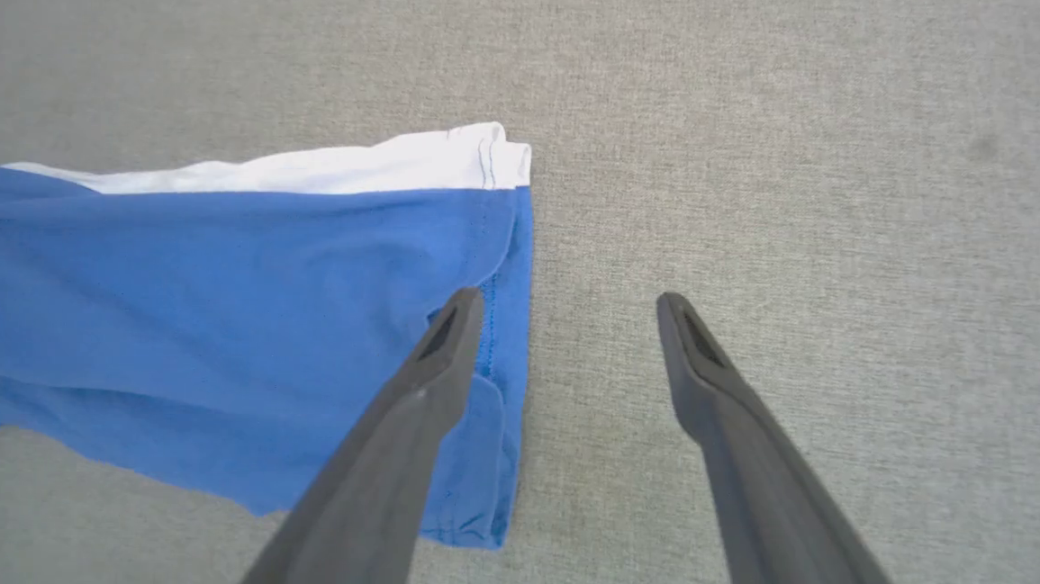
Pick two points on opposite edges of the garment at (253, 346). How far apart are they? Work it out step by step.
Physical size ≈ 14.4 cm
Edges: (253, 160), (253, 511)
Size in the image = 511 - 160 = 351 px
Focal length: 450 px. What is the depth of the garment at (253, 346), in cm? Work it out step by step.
Distance from the camera = focal length * physical size / size in the image = 450 * 14.4 / 351 = 18.5 cm
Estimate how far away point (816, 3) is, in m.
0.187
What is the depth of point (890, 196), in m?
0.163
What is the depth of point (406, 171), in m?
0.180
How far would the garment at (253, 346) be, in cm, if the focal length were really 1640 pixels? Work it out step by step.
Distance from the camera = focal length * physical size / size in the image = 1640 * 14.4 / 351 = 67.3 cm
